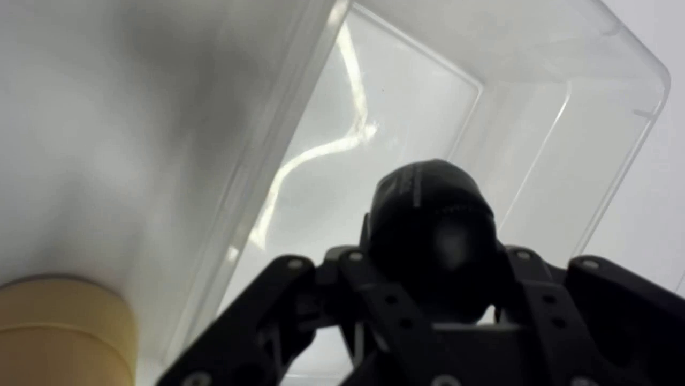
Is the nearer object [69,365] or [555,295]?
[555,295]

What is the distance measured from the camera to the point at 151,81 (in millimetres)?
222

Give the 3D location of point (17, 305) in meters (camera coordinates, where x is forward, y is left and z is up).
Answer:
(0.207, 0.172, -0.058)

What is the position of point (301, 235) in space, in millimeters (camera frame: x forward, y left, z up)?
(294, 33, -30)

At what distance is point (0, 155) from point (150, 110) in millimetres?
77

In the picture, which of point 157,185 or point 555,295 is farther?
point 157,185

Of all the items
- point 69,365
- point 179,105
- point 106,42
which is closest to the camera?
point 69,365

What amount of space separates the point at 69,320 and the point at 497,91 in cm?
32.2

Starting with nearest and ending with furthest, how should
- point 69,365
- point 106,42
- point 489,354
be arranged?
point 489,354, point 69,365, point 106,42

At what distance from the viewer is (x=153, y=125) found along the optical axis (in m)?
0.23

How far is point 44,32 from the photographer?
0.644 feet

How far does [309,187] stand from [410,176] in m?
0.15

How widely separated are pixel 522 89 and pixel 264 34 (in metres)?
0.20

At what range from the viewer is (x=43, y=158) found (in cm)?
21.4

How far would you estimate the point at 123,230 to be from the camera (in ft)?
0.80

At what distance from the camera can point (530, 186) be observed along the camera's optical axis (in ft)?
0.96

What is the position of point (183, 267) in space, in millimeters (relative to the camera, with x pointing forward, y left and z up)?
(268, 110, -49)

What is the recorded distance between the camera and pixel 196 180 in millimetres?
251

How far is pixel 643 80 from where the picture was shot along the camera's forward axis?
0.753 feet

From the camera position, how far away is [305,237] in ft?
0.97

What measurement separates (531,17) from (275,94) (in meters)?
0.15

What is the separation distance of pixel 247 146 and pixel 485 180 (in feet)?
0.63

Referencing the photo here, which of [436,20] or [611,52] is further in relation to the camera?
[436,20]
